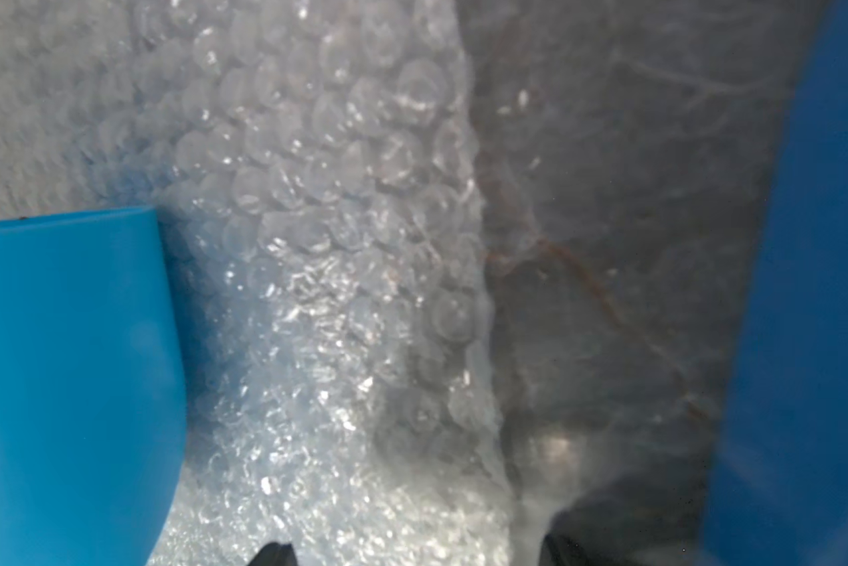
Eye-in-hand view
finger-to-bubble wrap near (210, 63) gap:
11.5 cm.
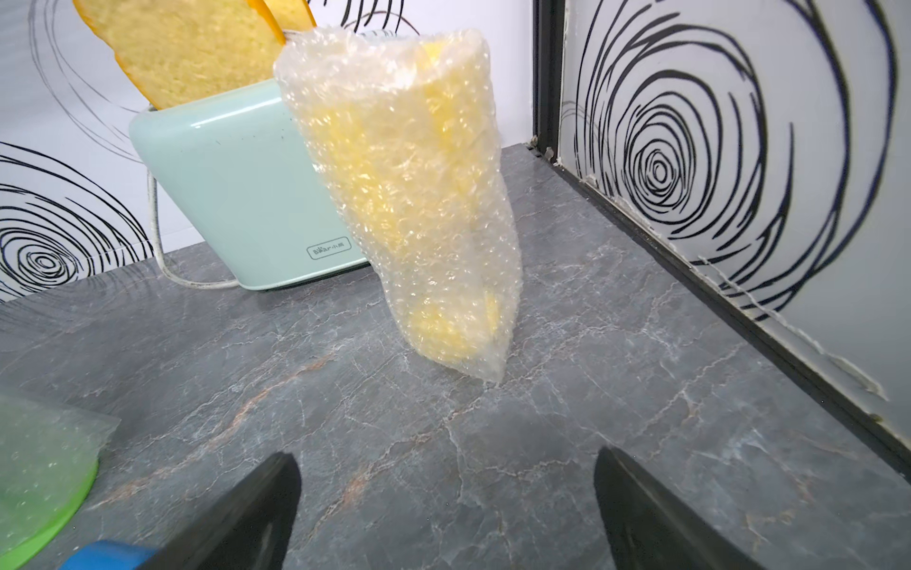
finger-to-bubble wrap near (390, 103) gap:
12.2 cm.
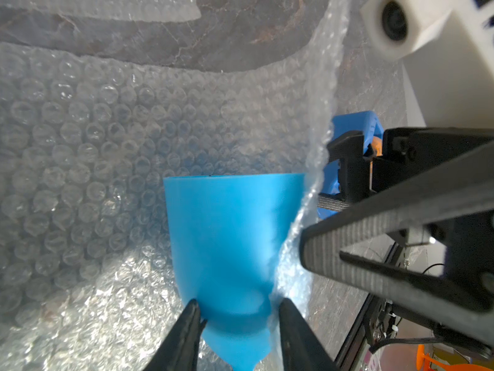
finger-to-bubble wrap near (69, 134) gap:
11.6 cm.
